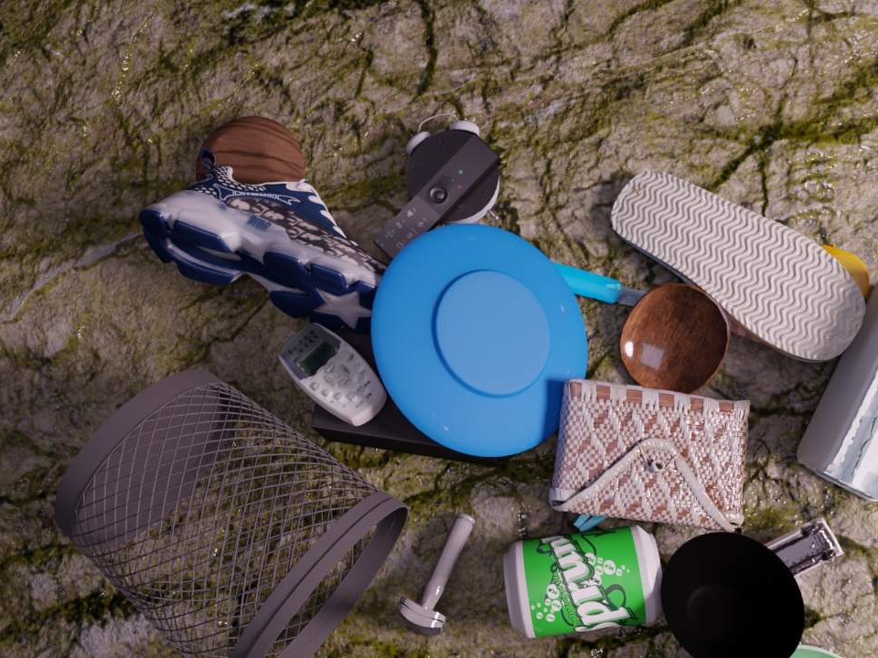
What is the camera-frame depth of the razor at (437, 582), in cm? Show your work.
Edges: (460, 513), (423, 635)
Actual size across the view ≈ 12.2 cm
Size in the image = √((460 − 423)² + (635 − 513)²) = 127 px
Focal length ≈ 840 px
Distance = focal length × actual size ÷ size in the image = 840 × 12.2 ÷ 127 = 80.7 cm
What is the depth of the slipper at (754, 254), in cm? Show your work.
Edges: (614, 201), (858, 331)
Actual size across the view ≈ 27.1 cm
Size in the image = √((858 − 614)² + (331 − 201)²) = 276 px
Distance = focal length × actual size ÷ size in the image = 840 × 27.1 ÷ 276 = 82.5 cm
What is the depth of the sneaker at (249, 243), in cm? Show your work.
Edges: (140, 211), (374, 299)
Actual size across the view ≈ 24.3 cm
Size in the image = √((374 − 140)² + (299 − 211)²) = 250 px
Distance = focal length × actual size ÷ size in the image = 840 × 24.3 ÷ 250 = 81.6 cm
